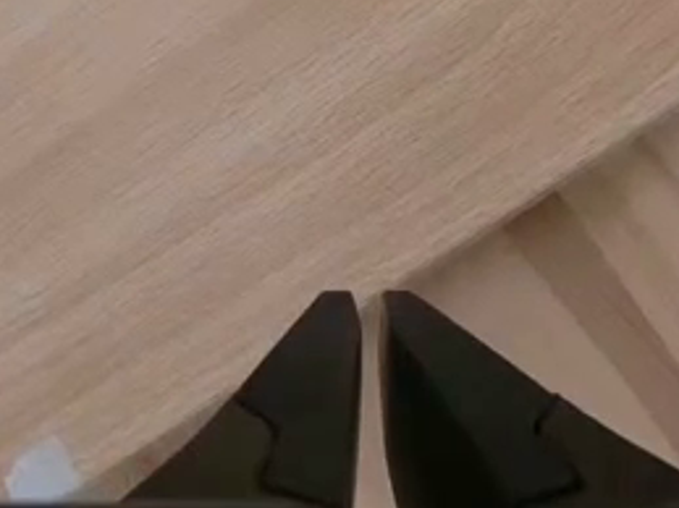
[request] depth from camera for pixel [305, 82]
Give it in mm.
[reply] 209 mm.
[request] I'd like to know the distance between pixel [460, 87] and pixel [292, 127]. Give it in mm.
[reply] 42 mm.
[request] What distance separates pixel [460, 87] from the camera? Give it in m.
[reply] 0.20 m.
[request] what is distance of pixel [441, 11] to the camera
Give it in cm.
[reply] 20 cm.
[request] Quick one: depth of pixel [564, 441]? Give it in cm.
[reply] 7 cm.
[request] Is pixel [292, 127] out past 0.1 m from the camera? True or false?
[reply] True.
